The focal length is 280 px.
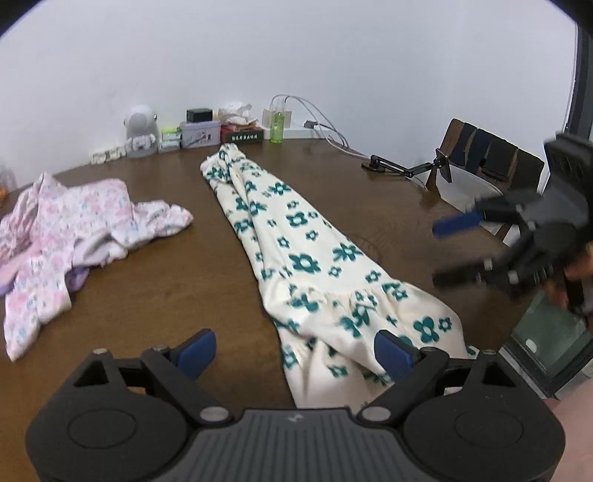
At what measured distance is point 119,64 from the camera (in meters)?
0.437

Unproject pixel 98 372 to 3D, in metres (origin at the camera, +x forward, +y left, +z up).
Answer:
(0.071, 0.067, -0.037)

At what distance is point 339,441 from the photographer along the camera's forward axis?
0.050m

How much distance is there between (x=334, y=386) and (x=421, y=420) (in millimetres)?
130

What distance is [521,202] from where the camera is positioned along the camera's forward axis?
18.2 centimetres

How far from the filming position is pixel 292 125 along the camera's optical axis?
768 millimetres

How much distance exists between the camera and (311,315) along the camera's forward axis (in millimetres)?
214

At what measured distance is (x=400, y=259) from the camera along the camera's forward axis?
33.8 cm

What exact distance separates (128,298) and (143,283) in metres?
0.025

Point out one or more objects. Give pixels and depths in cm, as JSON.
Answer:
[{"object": "long-folded dress", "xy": [296, 259], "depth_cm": 27.1}]

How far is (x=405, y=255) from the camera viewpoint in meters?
0.348

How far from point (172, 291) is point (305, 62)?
0.775 metres

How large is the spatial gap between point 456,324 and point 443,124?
1264mm

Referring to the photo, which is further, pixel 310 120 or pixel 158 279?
pixel 310 120

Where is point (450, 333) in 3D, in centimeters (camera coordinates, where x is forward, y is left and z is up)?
(20.7, -13.3, -5.9)

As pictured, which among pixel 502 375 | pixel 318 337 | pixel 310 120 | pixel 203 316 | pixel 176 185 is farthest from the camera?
pixel 310 120

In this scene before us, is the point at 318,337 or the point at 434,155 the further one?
the point at 434,155

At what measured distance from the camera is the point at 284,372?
0.203 metres
